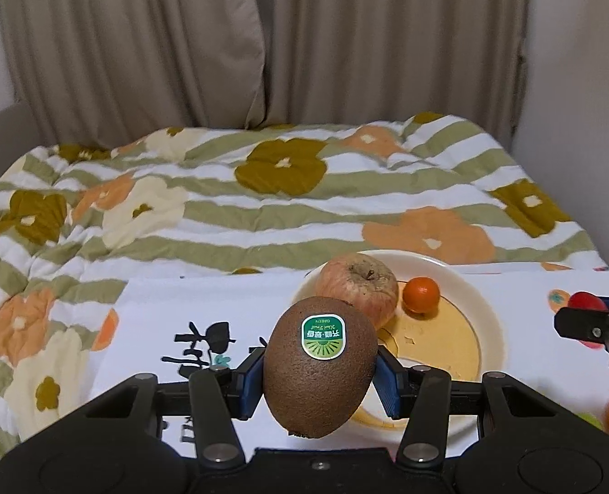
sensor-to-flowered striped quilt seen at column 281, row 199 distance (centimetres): 82.7
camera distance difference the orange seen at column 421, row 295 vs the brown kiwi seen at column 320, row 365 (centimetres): 17.4
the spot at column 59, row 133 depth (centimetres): 117.6
